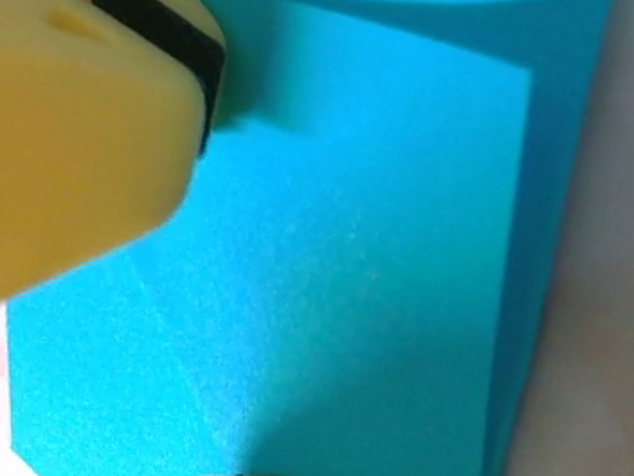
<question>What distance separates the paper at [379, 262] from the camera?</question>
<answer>71 millimeters</answer>
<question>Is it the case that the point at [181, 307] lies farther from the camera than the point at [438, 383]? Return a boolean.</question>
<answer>true</answer>
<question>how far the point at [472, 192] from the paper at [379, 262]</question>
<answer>12 millimeters</answer>
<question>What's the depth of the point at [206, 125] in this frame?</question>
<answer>77 millimeters</answer>
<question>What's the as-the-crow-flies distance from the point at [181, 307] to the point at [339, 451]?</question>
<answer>27 millimeters</answer>
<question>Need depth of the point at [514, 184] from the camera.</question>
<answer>61 millimeters</answer>
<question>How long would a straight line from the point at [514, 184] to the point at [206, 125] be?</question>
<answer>33 millimeters</answer>
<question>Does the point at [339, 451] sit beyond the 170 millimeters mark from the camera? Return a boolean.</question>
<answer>false</answer>
